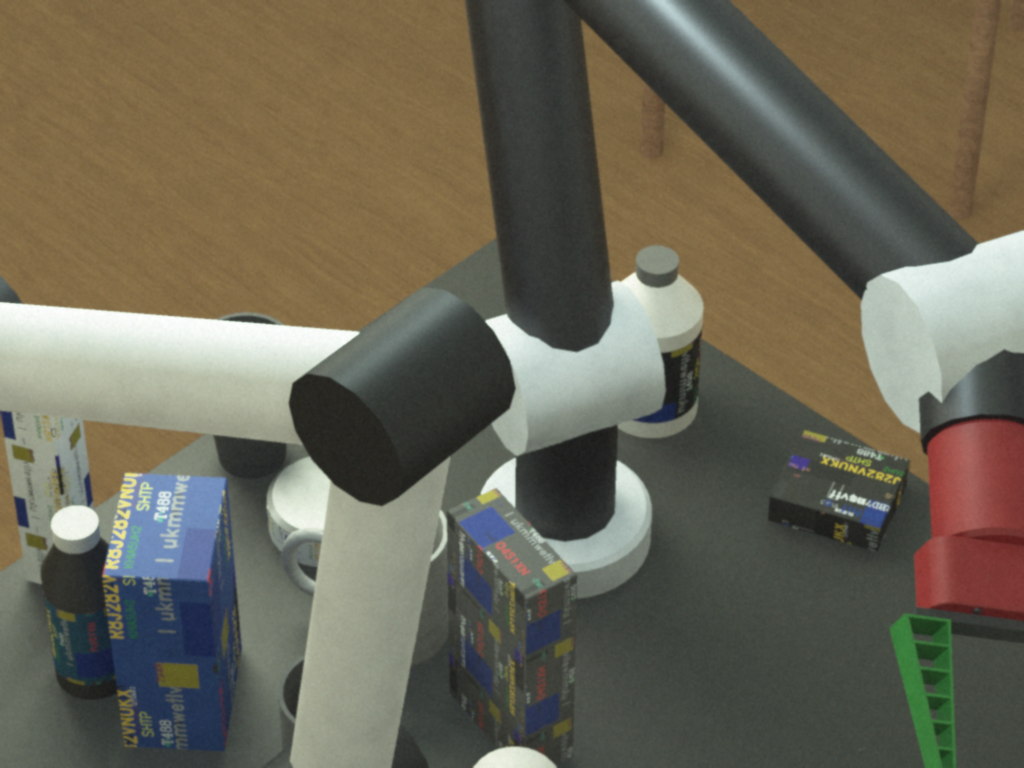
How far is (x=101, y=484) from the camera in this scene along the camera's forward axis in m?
3.367

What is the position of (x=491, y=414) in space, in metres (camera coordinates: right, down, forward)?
(-0.010, 0.015, 1.503)

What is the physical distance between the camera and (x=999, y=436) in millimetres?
1682

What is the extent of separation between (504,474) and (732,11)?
475 millimetres

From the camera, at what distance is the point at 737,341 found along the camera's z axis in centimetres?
353.2

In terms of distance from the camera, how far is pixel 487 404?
149.4cm

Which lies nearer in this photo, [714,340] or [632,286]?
[632,286]

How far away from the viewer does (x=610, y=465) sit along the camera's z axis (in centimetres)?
209.9

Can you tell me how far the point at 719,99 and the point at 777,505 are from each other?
46.5 centimetres

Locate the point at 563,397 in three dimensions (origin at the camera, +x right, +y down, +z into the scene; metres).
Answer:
(0.033, 0.009, 2.014)

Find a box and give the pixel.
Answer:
(173, 611)

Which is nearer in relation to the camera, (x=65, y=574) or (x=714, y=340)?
(x=65, y=574)

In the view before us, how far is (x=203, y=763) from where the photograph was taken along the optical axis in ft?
6.662

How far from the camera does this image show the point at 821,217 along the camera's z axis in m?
1.757

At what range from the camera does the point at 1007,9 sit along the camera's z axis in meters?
3.981

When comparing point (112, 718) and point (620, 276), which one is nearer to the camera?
point (112, 718)

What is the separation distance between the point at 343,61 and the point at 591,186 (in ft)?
6.428

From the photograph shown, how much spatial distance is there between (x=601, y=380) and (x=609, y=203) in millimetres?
1698
